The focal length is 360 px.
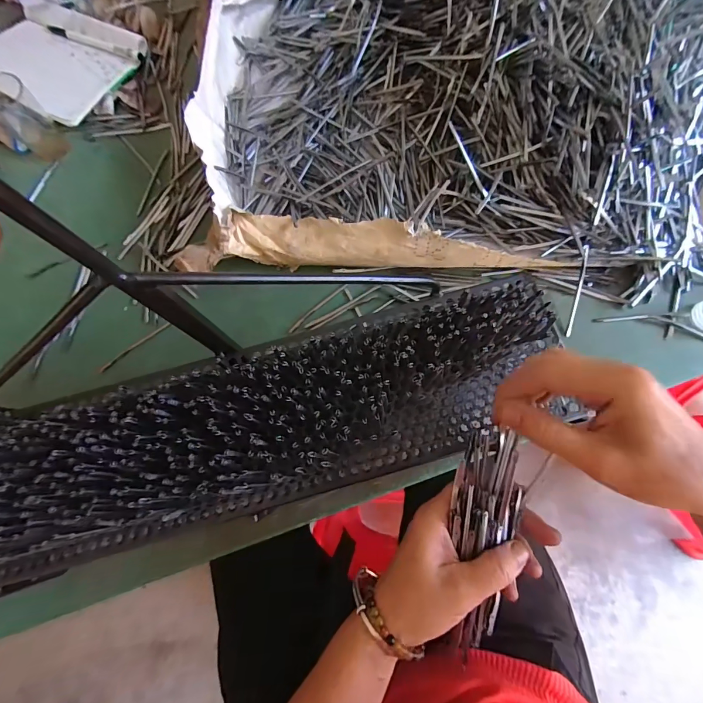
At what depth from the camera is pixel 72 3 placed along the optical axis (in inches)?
21.56

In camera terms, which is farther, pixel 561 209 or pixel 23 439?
pixel 561 209

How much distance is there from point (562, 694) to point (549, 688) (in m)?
0.01

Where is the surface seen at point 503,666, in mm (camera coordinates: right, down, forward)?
(142, 295, 337)

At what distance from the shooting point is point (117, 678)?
2.901ft

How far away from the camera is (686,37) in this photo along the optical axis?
436mm

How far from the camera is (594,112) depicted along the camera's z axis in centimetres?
39.3

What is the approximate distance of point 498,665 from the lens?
1.100 feet

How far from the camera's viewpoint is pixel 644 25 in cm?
38.5

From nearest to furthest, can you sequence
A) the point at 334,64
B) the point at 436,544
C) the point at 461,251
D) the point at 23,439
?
the point at 436,544
the point at 23,439
the point at 461,251
the point at 334,64

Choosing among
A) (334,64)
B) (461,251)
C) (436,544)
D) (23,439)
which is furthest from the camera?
(334,64)

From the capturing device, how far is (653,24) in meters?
0.38

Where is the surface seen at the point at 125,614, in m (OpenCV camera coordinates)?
(-0.567, 0.659, 0.900)

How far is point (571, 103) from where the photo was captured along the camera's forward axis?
39.0cm

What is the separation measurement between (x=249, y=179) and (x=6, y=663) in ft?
4.97

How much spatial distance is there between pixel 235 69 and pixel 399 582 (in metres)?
0.66

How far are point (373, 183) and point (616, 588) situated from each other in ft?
3.72

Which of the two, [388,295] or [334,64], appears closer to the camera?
[388,295]

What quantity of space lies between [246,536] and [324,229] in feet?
1.13

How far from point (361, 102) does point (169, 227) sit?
30.8 cm

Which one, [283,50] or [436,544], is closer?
[436,544]

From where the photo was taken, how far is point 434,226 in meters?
0.43

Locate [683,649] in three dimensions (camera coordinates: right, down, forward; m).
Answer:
(0.823, 0.740, 0.892)
